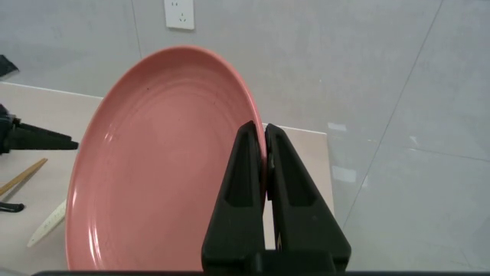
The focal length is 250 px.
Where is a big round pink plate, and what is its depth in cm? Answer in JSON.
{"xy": [153, 169], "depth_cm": 17.3}
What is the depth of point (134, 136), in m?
0.184
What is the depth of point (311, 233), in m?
0.069
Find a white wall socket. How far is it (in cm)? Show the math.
Position in the image: (180, 11)
Endpoints: (164, 15), (194, 15)
Apparent size = 194 - 164 = 30 px
True size ≈ 8.7 cm
Distance = focal length · true size / apparent size = 250 · 8.7 / 30 = 72.5 cm
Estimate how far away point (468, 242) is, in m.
0.884
